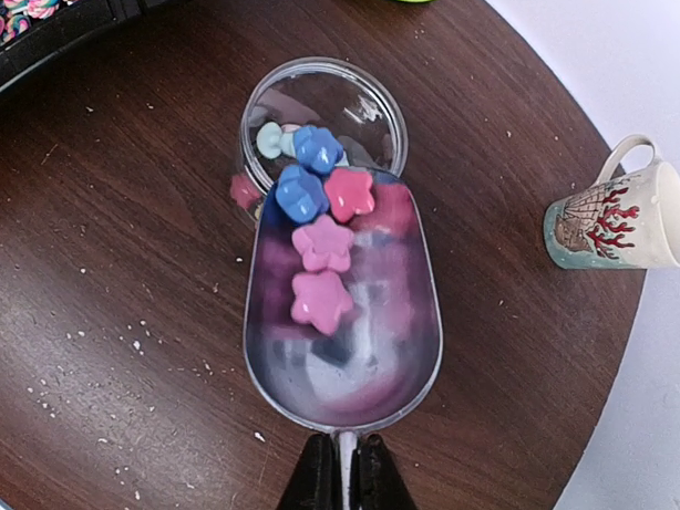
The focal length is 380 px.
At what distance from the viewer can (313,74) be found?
17.4 centimetres

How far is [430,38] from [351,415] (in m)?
0.361

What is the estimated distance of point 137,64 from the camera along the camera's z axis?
0.763 feet

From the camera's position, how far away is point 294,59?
276 mm

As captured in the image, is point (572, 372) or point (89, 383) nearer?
point (89, 383)

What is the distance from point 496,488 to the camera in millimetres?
302

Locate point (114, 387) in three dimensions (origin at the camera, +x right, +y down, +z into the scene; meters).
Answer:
(-0.150, 0.089, 0.208)

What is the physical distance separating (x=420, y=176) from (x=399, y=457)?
232 millimetres

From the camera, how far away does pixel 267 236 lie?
0.128 meters

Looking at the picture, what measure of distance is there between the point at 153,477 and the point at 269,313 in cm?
19.9

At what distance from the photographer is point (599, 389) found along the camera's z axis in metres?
0.368

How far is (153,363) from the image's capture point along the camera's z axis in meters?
0.220

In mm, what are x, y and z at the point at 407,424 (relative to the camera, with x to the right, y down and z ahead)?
(53, 135, 276)

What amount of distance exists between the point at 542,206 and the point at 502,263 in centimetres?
9.1

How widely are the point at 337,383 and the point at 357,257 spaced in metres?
0.045

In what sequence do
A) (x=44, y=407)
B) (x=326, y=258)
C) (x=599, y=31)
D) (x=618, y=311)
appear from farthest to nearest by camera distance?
1. (x=618, y=311)
2. (x=599, y=31)
3. (x=44, y=407)
4. (x=326, y=258)

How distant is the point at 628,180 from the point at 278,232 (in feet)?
0.994

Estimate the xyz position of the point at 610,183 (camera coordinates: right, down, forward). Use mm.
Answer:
(248, -65, 277)

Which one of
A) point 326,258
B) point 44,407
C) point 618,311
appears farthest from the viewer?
point 618,311

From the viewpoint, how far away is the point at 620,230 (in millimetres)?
255

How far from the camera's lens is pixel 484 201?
0.324m

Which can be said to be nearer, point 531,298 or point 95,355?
point 95,355

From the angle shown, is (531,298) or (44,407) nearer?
(44,407)
